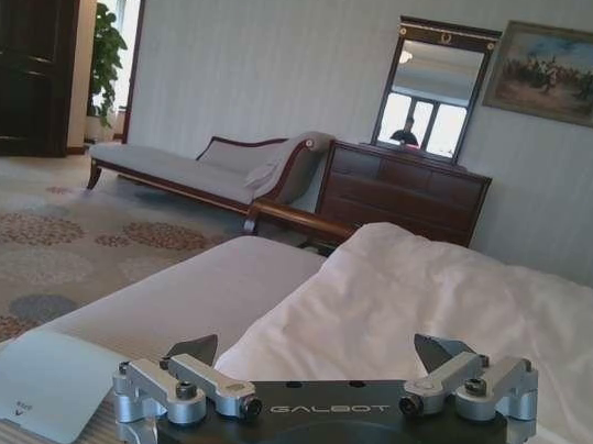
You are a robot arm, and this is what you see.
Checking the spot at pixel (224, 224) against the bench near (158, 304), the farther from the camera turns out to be the spot at pixel (224, 224).
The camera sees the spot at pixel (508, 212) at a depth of 3.3 metres.
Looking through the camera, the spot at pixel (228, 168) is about 3.8 metres away.
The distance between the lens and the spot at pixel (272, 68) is 3.7 metres.
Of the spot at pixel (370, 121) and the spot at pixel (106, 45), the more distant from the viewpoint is the spot at pixel (106, 45).
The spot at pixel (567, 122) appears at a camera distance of 3.1 metres.
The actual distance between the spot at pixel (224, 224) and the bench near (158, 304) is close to 2.4 metres.
